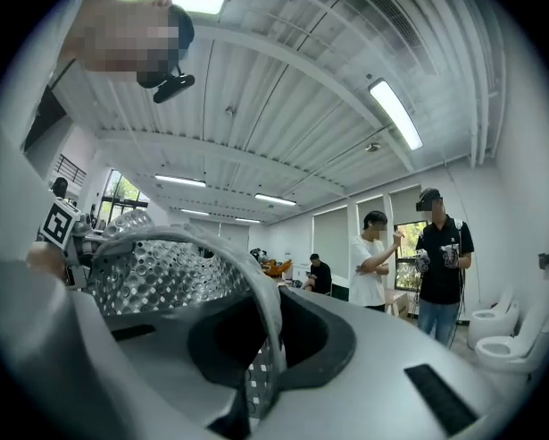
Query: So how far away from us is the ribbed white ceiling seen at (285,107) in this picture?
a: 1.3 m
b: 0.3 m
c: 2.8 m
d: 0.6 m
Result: a
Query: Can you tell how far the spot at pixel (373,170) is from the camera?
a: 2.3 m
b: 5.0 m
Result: a
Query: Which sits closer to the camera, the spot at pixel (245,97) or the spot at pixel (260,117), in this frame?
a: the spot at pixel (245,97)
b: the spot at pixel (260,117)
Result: a
